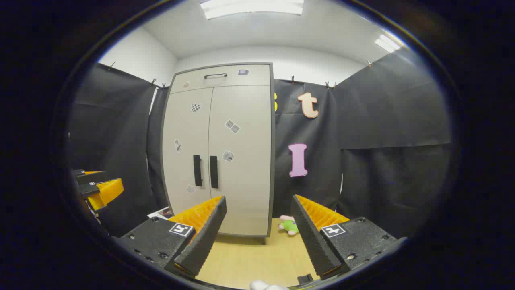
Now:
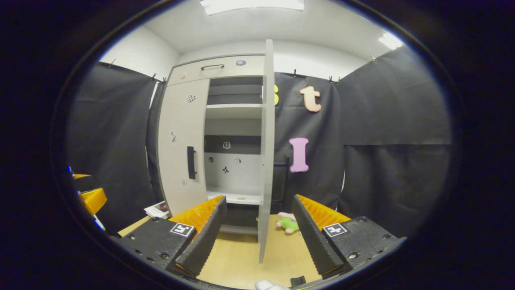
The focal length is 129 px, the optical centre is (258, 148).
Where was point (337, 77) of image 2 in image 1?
[333, 83]
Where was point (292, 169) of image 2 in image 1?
[291, 174]
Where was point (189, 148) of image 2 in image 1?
[195, 156]
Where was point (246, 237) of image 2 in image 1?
[250, 240]
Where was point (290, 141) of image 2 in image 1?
[289, 147]
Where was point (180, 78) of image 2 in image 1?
[182, 86]
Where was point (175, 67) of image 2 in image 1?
[177, 74]
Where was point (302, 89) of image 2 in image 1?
[300, 96]
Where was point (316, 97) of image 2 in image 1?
[313, 103]
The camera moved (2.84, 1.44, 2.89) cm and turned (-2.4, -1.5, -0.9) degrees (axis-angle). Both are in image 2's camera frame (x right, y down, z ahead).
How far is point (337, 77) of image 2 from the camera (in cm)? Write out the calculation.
Match in image 1: (333, 83)
Lens distortion: too large to triangulate
Estimated depth ~ 104.3 cm
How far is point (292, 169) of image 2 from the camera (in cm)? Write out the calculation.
Match in image 1: (291, 174)
Lens distortion: small
Without the rotation = (291, 174) rotated by (2.4, 1.5, 0.9) degrees = (294, 169)
Parallax in x = 294 - 292 = 2 px, too small to triangulate
Estimated depth ~ 103.1 cm
